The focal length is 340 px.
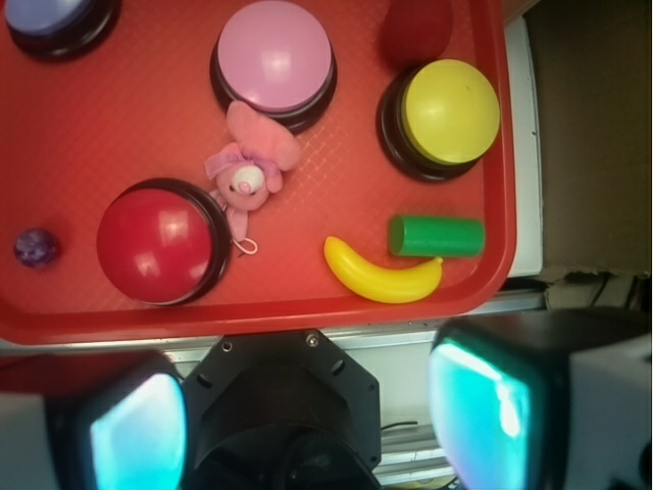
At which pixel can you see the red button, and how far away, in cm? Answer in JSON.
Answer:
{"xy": [155, 246], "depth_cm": 19.0}

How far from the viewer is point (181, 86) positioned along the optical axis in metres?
0.225

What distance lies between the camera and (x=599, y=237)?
0.750ft

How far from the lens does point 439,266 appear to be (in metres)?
0.244

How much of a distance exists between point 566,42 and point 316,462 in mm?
340

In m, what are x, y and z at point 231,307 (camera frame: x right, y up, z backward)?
(-0.056, -0.041, -0.236)

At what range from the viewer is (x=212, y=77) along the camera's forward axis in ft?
0.713

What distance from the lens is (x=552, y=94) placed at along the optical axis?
260mm

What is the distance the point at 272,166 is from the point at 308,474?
0.166 m

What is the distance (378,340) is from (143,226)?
18.0 cm

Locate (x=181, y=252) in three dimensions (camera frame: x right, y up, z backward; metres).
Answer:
(-0.075, -0.002, -0.194)

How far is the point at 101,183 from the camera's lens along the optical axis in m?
0.224

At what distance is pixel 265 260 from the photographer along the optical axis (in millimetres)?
240

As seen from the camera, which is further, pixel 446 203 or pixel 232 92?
pixel 446 203

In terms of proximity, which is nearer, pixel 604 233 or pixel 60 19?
pixel 60 19

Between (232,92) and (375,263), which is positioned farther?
(375,263)

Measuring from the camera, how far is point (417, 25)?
20.8 centimetres

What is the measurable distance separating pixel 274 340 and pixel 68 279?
150 millimetres
